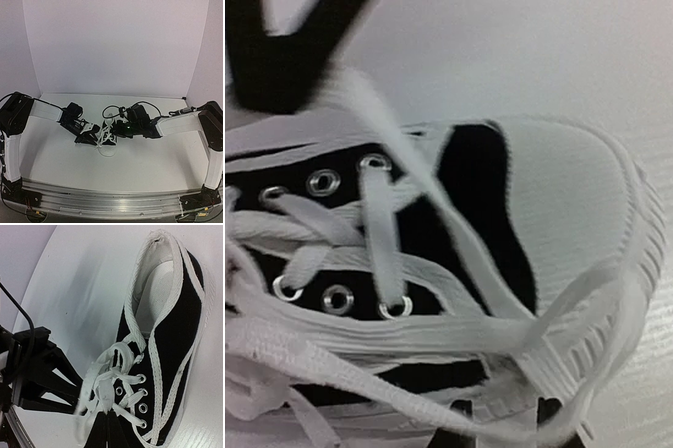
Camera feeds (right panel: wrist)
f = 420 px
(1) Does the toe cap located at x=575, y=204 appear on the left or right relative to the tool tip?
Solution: Right, judging by the image.
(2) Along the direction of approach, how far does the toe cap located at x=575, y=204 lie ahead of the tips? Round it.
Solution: 0.04 metres.
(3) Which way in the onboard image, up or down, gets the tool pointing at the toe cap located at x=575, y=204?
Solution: Go up to aim at the toe cap located at x=575, y=204.
